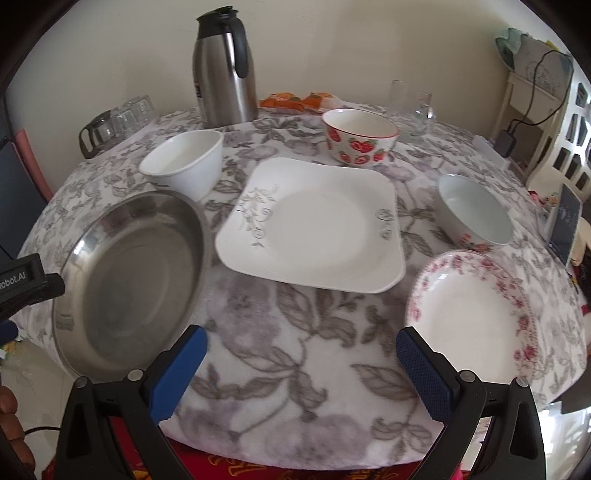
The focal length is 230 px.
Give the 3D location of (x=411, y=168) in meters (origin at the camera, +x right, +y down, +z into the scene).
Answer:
(0.183, -0.117, 0.317)

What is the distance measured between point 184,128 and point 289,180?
1.193 ft

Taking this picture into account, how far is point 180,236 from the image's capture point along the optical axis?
23.7 centimetres

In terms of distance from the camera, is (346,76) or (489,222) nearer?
(489,222)

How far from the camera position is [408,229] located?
236 mm

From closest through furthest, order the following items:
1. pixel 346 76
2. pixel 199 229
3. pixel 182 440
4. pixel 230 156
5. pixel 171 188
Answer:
1. pixel 182 440
2. pixel 199 229
3. pixel 171 188
4. pixel 230 156
5. pixel 346 76

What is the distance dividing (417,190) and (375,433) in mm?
294

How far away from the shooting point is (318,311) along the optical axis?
18.2cm

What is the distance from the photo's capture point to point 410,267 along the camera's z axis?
0.204 meters

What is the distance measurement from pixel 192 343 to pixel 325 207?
0.203m

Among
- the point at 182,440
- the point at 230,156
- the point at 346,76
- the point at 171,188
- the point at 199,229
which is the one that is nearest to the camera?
the point at 182,440

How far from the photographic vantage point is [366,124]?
327 millimetres

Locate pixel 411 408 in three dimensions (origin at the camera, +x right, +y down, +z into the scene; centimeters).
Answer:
(9.1, 12.9, 12.3)

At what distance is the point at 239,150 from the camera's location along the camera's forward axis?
0.349 metres

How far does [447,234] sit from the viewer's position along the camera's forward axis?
0.683 feet

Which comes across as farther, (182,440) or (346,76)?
(346,76)

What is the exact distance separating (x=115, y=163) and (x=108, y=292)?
37.5cm

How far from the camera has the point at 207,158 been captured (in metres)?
0.239

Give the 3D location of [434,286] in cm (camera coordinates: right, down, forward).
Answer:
(13.1, 4.1, 18.3)

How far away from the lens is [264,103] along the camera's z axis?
425mm

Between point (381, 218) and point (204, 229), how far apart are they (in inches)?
7.01

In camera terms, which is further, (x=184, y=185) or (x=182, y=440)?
(x=184, y=185)

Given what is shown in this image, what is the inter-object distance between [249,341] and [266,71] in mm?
640
